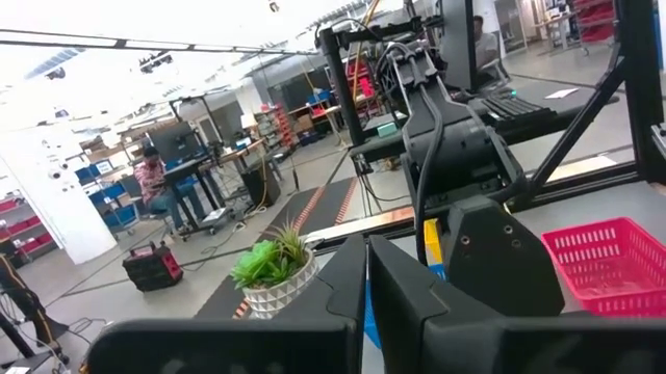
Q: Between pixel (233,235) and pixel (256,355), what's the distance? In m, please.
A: 3.99
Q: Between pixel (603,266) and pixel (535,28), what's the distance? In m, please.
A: 5.29
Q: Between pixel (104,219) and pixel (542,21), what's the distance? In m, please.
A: 6.97
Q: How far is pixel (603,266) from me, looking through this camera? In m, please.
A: 0.47
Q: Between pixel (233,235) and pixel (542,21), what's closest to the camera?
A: pixel (233,235)
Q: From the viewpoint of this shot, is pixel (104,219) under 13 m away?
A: Yes.
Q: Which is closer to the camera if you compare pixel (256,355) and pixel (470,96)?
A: pixel (256,355)
